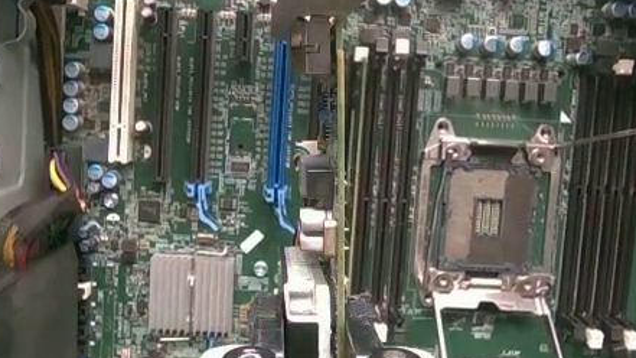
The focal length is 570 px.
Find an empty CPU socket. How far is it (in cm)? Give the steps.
Location: (491, 207)
Edge pixels: (485, 270), (492, 150)
Span in the image = √((492 - 485)² + (270 - 150)²) = 120 px
Real span ≈ 6.5 cm
Depth = focal length × real span / span in the image = 570 × 6.5 / 120 = 30.9 cm
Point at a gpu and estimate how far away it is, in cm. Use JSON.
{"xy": [309, 293], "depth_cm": 13.9}
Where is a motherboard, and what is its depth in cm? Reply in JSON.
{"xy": [235, 133], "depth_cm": 30.3}
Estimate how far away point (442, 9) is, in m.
0.30
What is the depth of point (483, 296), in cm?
30.0
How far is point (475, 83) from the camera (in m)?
0.30
